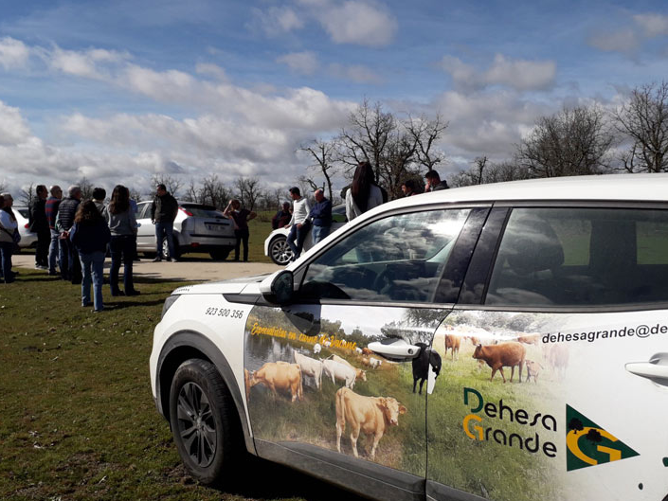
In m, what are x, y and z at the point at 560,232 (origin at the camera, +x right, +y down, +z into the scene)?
(0.85, -0.07, 2.41)

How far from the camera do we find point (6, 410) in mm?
5272

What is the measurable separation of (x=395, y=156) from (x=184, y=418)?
73250mm

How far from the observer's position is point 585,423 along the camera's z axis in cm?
201

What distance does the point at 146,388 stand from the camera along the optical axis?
5.91 m

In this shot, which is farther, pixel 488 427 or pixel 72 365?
pixel 72 365

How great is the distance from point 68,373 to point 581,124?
66879 mm

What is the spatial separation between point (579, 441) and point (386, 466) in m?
0.90

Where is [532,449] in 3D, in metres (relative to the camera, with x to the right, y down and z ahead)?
(0.66, 0.67, 2.14)

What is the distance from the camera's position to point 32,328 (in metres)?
8.80

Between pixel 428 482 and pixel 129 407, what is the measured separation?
3.54 metres

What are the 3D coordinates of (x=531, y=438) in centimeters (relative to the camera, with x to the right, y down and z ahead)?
(66, 63, 215)

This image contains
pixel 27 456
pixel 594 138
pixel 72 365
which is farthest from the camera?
pixel 594 138

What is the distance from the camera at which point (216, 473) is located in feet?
11.9

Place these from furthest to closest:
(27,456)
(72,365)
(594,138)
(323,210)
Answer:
(594,138) → (323,210) → (72,365) → (27,456)

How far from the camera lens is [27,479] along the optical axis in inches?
154

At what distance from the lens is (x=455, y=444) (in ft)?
7.78

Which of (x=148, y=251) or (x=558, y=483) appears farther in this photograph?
(x=148, y=251)

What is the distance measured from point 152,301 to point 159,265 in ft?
16.4

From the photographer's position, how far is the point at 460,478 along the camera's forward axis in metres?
2.36

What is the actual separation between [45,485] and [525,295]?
10.1ft

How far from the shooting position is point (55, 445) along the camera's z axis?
449 centimetres

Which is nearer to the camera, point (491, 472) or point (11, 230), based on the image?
point (491, 472)
